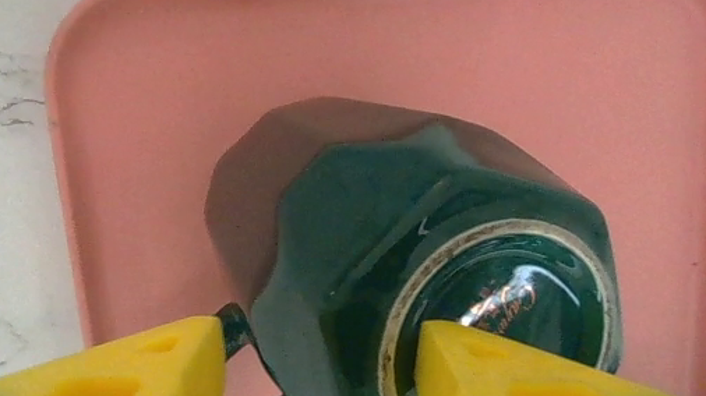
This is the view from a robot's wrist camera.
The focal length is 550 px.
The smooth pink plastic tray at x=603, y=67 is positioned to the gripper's right.
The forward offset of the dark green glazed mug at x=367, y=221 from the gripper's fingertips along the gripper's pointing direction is 1.0 cm.
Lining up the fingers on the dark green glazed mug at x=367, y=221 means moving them 0.7 cm to the right and 2.0 cm up.
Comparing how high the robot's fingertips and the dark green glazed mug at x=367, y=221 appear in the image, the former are lower.
